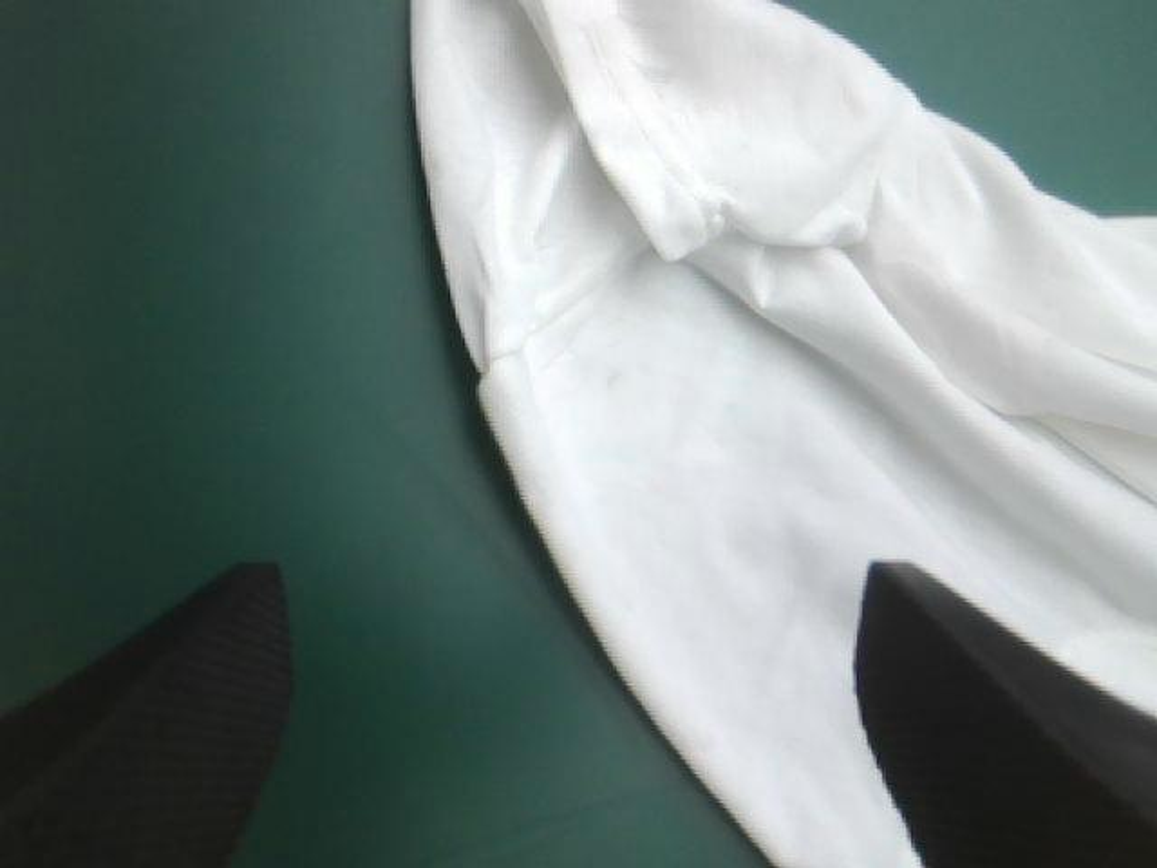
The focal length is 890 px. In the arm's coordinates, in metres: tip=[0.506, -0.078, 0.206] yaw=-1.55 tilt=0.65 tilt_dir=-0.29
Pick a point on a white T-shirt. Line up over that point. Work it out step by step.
White T-shirt: pixel (792, 342)
Going straight down, the gripper lands at: (475, 626)
Offset right in the image ≈ 0.099 m
Offset up in the image ≈ 0.083 m
Image right, in the arm's axes = (cos(yaw), sin(yaw)) = (cos(-1.55), sin(-1.55)) = (0.021, -1.000)
Image up, in the arm's axes = (-sin(yaw), cos(yaw)) = (1.000, 0.021)
Move = offset right × image right + offset up × image up = 0.099 × (0.021, -1.000) + 0.083 × (1.000, 0.021) = (0.085, -0.097) m
Target = tip + move = (0.506, -0.078) + (0.085, -0.097) = (0.591, -0.175) m
Distance to move = √(0.085² + (-0.097)²) = 0.129 m
Already lined up (within 0.02 m)? 0.129 ≥ 0.02, so no
